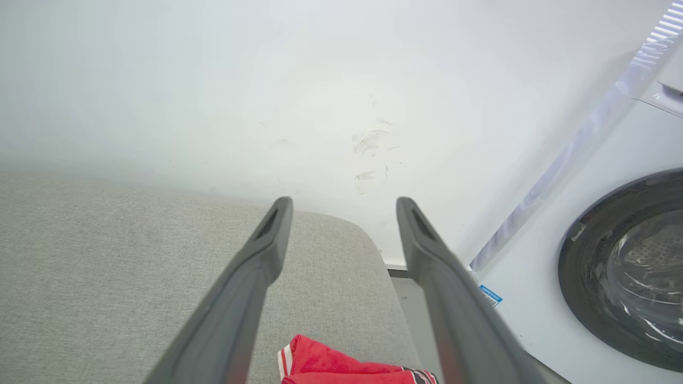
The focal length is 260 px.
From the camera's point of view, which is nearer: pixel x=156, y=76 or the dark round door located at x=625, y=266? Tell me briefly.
pixel x=156, y=76
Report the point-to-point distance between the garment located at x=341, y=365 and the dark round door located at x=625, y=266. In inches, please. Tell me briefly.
It comes to 29.9 inches.
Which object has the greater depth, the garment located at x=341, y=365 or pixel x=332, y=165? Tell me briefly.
Pixel x=332, y=165, I'd say.
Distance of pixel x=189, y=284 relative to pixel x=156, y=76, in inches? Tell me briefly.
About 15.6 inches apart.
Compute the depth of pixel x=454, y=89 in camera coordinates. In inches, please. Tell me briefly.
Roughly 22.5 inches.
